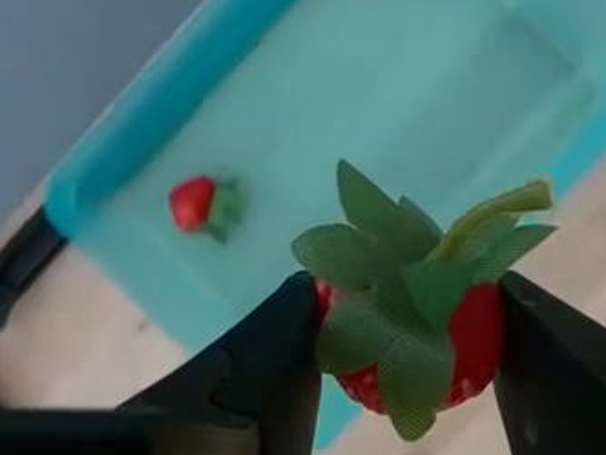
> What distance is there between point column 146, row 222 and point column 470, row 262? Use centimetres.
28.8 cm.
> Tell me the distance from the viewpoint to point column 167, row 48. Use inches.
11.6 in.
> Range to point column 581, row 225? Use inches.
12.4 in.
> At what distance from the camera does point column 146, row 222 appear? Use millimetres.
355 mm.
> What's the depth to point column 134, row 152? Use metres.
0.344 m.
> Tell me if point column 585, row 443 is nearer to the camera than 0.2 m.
Yep.
